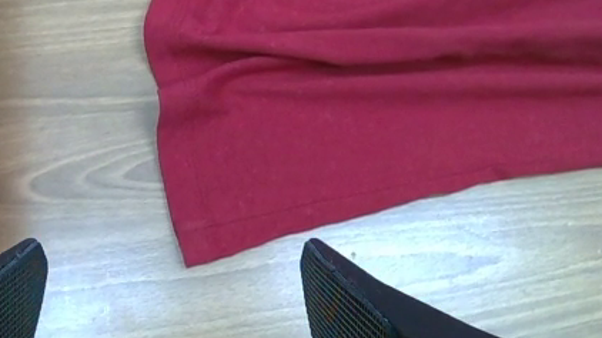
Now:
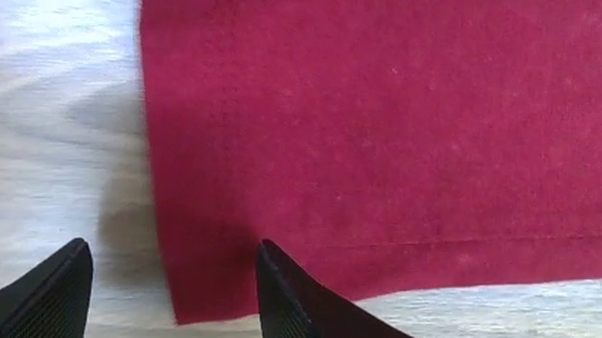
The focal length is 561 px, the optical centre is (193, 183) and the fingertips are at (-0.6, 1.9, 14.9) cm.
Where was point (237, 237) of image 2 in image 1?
[208, 219]
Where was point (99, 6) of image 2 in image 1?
[138, 131]
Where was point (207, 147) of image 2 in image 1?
[188, 180]
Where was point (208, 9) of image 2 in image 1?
[181, 122]
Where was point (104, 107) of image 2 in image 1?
[141, 171]
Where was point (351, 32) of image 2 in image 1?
[240, 128]
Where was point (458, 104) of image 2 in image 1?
[287, 151]
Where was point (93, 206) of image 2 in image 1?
[137, 216]
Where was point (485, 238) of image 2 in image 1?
[316, 202]
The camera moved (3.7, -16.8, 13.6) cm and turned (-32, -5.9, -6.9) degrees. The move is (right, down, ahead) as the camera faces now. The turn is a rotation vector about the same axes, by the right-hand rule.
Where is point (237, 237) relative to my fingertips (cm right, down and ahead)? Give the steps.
Same point in image 1: (208, 219)
Lens distortion: small
Without the rotation = (208, 219) rotated by (32, 5.9, 6.9) degrees = (290, -114)
Disparity in y = -114 - 237 = -351 px
Pixels from centre = -114 - 183 = -297 px
Depth = (focal length × move down - pixels from centre × move ahead) / disparity = (561 × (-16.8) - (-297) × 13.6) / (-351) = (-9424.8 - (-4039.2)) / (-351) = -5385.6 / (-351) = 15.3 cm
Right of the camera = (x - centre x) × depth / focal length = (237 - 193) × 15.3 / 561 = 1.2 cm
Down from the camera = (y - centre y) × depth / focal length = (237 - 183) × 15.3 / 561 = 1.5 cm
From the fingertips = (right, down, depth) - fingertips = (1.2, 1.5, 15.3) - (-0.6, 1.9, 14.9) = (1.8, -0.4, 0.4) cm
Between the fingers? maybe
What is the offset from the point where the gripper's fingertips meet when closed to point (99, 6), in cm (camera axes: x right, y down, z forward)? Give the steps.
Same point in image 1: (138, 131)
Lens distortion: small
Without the rotation = (138, 131) rotated by (32, 5.9, 6.9) degrees = (222, -247)
Disparity in y = -247 - 6 = -253 px
Pixels from centre = -247 - 183 = -430 px
Depth = (focal length × move down - pixels from centre × move ahead) / disparity = (561 × (-16.8) - (-430) × 13.6) / (-253) = (-9424.8 - (-5848)) / (-253) = -3576.8 / (-253) = 14.1 cm
Right of the camera = (x - centre x) × depth / focal length = (99 - 193) × 14.1 / 561 = -2.4 cm
Down from the camera = (y - centre y) × depth / focal length = (6 - 183) × 14.1 / 561 = -4.4 cm
From the fingertips = (right, down, depth) - fingertips = (-2.4, -4.4, 14.1) - (-0.6, 1.9, 14.9) = (-1.8, -6.3, -0.8) cm
Between the fingers? no
